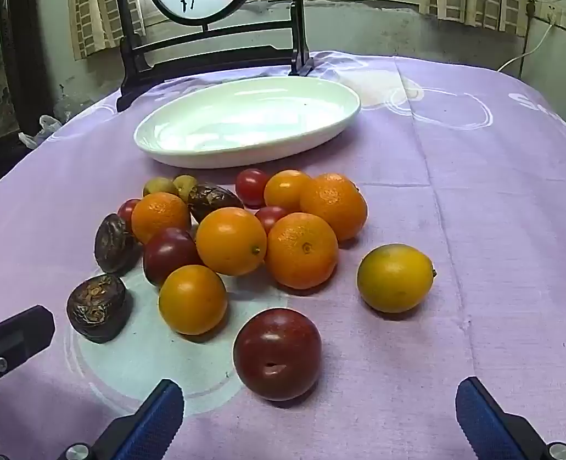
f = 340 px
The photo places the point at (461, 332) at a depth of 15.9 cm.
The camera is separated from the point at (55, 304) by 21.3 cm.
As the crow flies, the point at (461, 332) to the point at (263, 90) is 41.2 cm.
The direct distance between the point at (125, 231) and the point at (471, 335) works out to 23.2 cm.
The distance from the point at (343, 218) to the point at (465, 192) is 12.9 cm.
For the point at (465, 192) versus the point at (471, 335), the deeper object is the point at (465, 192).
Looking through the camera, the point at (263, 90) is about 45.7 cm away.
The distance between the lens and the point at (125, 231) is 22.3 cm.
